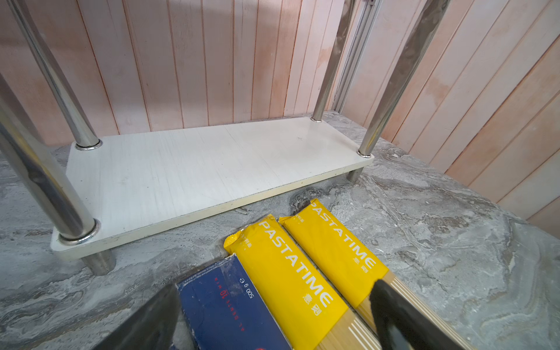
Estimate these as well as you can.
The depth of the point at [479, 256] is 34.9 centimeters.
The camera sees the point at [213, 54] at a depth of 48.7 centimeters.
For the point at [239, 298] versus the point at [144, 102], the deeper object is the point at [144, 102].
